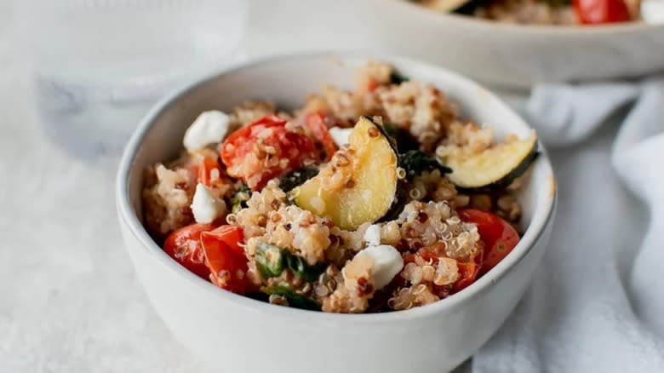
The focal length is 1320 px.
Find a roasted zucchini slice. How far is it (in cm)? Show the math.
Location: (354, 180)
Endpoints: (323, 215), (390, 138)
Span in pixels = √((390 − 323)² + (215 − 138)²) = 102 px
Actual span ≈ 3.3 cm
Distance = focal length × actual span ÷ span in pixels = 1320 × 3.3 ÷ 102 = 42.7 cm
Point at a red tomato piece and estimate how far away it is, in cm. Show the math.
Location: (265, 152)
Endpoints: (221, 160), (312, 142)
Span in pixels = √((312 − 221)² + (160 − 142)²) = 93 px
Actual span ≈ 3.2 cm
Distance = focal length × actual span ÷ span in pixels = 1320 × 3.2 ÷ 93 = 45.4 cm
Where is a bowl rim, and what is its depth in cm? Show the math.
Location: (285, 311)
Endpoints: (118, 171), (537, 239)
Span in pixels = √((537 − 118)² + (239 − 171)²) = 424 px
Actual span ≈ 13.5 cm
Distance = focal length × actual span ÷ span in pixels = 1320 × 13.5 ÷ 424 = 42.0 cm
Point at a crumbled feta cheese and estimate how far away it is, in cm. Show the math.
Location: (206, 130)
Endpoints: (185, 146), (226, 115)
Span in pixels = √((226 − 185)² + (146 − 115)²) = 51 px
Actual span ≈ 1.8 cm
Distance = focal length × actual span ÷ span in pixels = 1320 × 1.8 ÷ 51 = 46.6 cm
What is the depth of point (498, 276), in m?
0.408
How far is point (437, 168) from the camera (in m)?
0.455
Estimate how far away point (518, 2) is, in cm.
60.3
